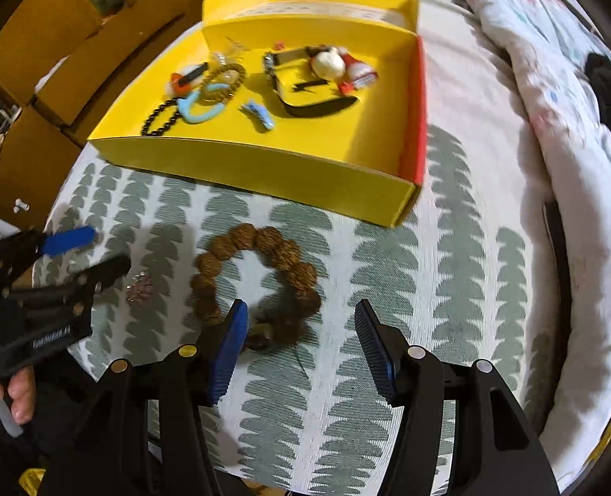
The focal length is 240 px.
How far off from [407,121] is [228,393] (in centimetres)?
27.5

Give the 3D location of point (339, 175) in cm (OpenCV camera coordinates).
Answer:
(1.9, -3.9, 13.0)

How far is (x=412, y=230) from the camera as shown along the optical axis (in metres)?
0.166

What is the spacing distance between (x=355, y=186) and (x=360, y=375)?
0.125 m

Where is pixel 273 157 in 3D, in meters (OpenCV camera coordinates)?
(-0.018, -0.052, 0.134)

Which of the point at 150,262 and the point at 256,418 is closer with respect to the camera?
the point at 256,418

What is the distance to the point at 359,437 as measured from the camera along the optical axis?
0.136m

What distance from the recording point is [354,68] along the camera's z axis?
7.63 inches

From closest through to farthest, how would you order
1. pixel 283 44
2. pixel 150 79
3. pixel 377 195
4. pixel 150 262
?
1. pixel 377 195
2. pixel 150 262
3. pixel 150 79
4. pixel 283 44

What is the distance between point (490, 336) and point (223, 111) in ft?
1.059

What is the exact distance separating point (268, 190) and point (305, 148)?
0.163 ft

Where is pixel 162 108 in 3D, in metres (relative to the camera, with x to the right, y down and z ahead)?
(-0.180, -0.177, 0.235)

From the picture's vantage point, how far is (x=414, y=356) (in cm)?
7.3

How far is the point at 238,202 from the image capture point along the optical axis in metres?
0.189

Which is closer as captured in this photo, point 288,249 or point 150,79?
point 288,249

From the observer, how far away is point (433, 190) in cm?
17.6

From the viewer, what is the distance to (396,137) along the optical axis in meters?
0.189

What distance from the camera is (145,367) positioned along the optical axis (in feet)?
0.223

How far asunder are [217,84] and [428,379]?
1.031ft

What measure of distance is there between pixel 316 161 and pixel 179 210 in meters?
0.143

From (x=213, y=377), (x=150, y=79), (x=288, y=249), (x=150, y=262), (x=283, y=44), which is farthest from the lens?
(x=283, y=44)

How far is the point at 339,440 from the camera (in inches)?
5.39

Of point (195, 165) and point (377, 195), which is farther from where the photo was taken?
point (195, 165)
